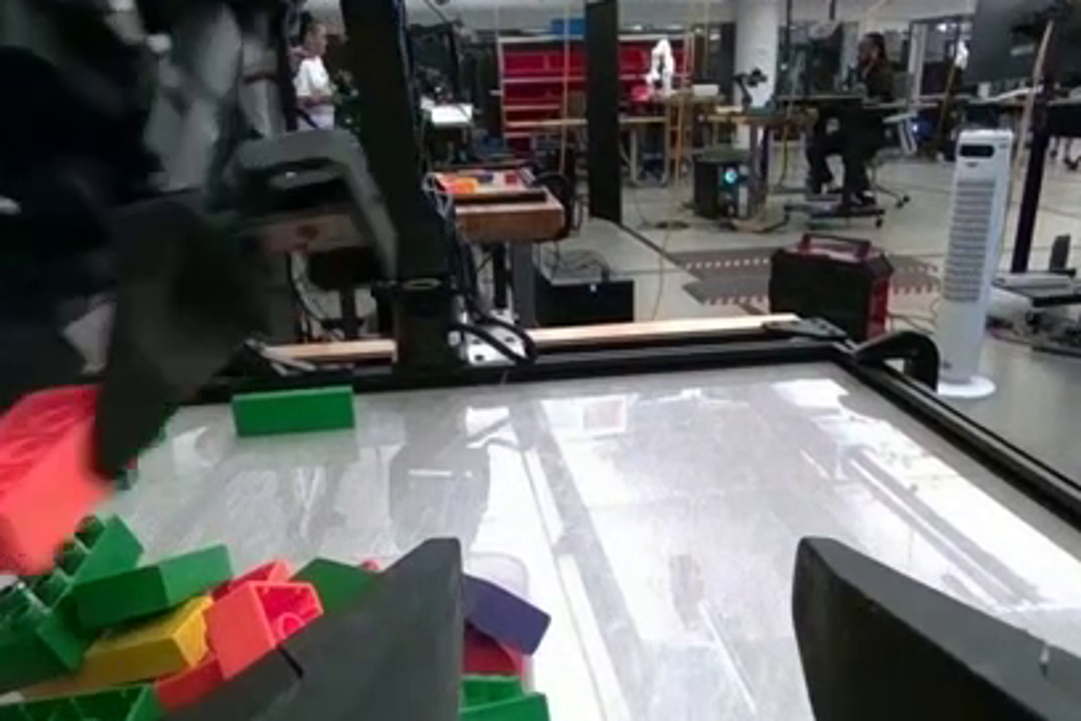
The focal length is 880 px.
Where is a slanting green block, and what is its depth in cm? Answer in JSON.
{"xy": [279, 412], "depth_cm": 67.2}
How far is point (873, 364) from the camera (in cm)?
75.4
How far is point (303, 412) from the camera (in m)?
0.68
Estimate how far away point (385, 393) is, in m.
0.76
